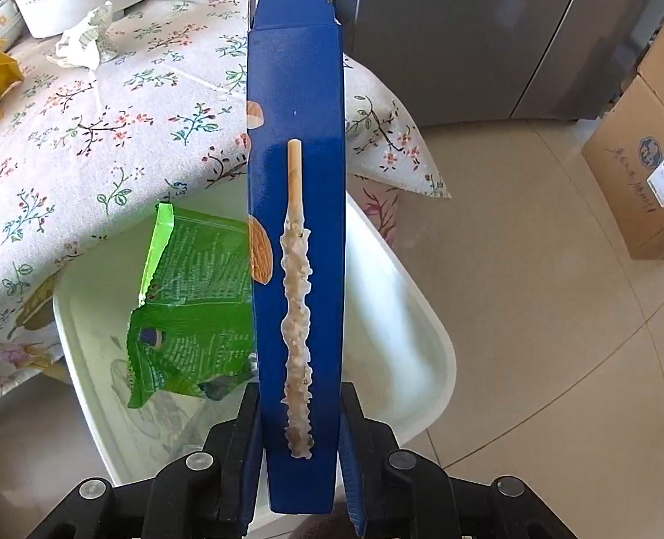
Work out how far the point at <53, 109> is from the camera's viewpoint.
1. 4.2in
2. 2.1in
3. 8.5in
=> 3. 8.5in
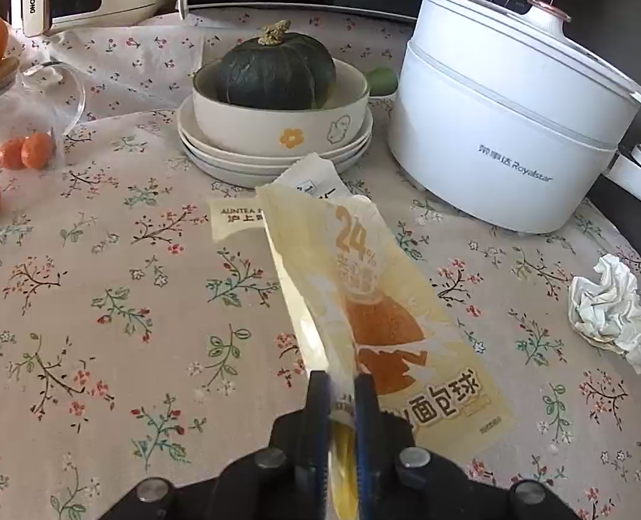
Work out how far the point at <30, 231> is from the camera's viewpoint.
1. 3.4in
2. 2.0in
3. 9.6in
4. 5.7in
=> 3. 9.6in
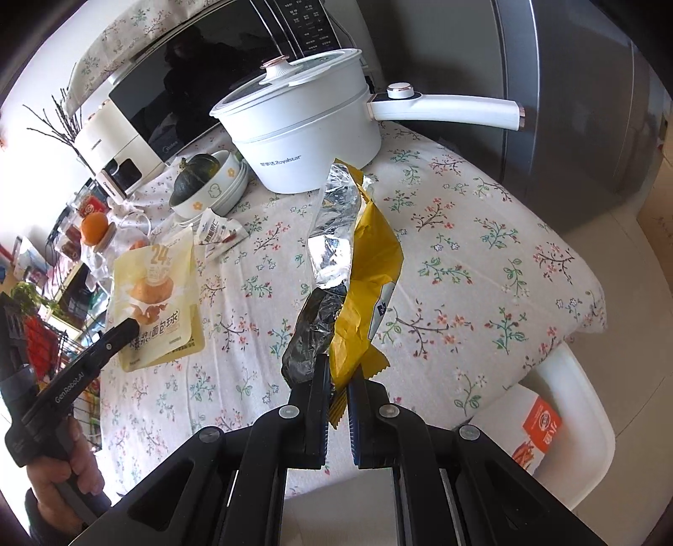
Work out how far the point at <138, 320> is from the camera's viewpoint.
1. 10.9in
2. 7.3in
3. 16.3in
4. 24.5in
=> 2. 7.3in
